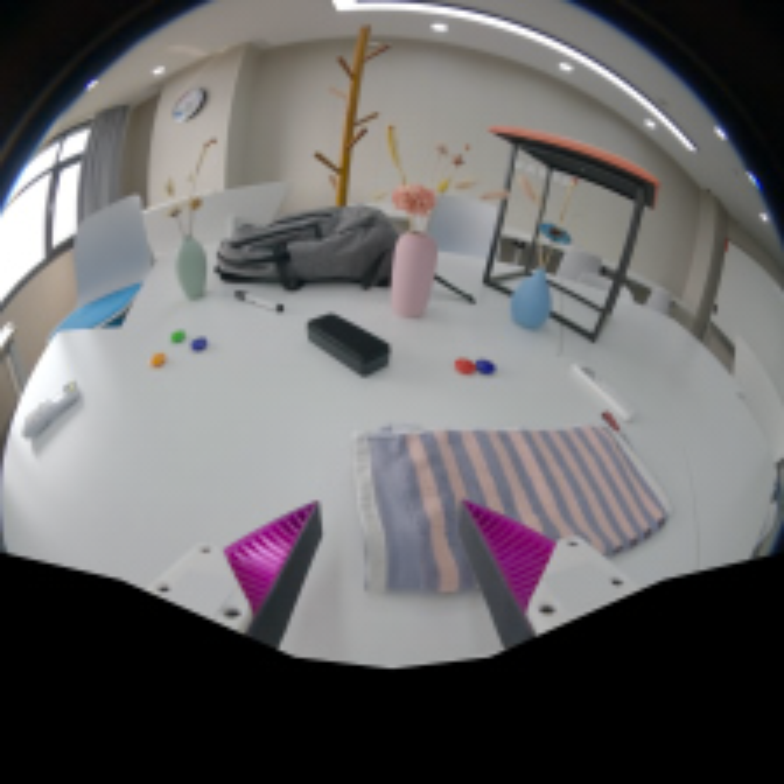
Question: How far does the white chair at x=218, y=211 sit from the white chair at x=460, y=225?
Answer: 128.6 centimeters

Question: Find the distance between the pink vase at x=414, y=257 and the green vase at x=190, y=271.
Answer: 46.6 centimeters

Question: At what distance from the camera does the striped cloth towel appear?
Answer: 26.6 centimeters

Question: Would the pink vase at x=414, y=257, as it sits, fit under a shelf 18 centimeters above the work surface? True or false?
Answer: True

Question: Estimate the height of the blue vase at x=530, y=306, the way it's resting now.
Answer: 11.0 centimeters

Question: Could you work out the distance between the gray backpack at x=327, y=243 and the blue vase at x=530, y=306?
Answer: 43.8 centimeters

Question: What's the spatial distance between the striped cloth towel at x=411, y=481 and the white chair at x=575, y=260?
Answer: 235.7 centimeters

